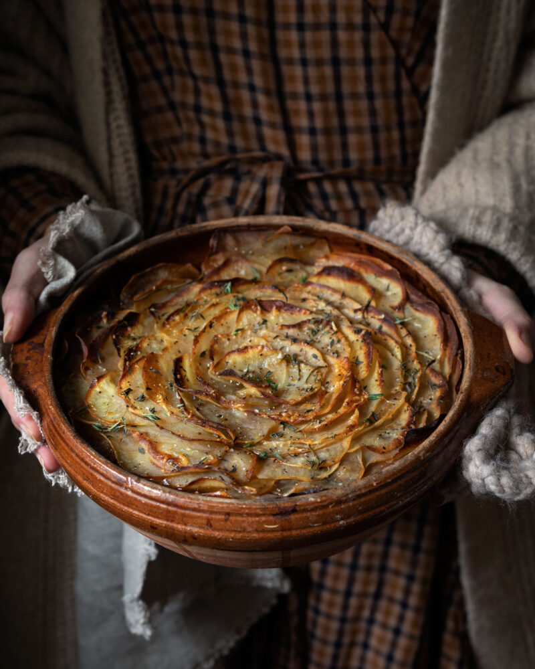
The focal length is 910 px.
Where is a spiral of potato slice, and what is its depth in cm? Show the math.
Position in the image: (263, 368)
Edge pixels: (62, 387), (458, 350)
Apparent size = √((458 - 62)² + (387 - 350)²) = 398 px
Actual size ≈ 28.8 cm
Depth = focal length × actual size / apparent size = 910 × 28.8 / 398 = 65.8 cm
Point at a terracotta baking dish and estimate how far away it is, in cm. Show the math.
Position in the image: (259, 517)
Edge pixels: (42, 423), (473, 423)
Apparent size = 473 - 42 = 431 px
Actual size ≈ 28.1 cm
Depth = focal length × actual size / apparent size = 910 × 28.1 / 431 = 59.3 cm
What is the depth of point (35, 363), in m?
0.65
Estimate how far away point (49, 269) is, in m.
0.71
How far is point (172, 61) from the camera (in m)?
0.88
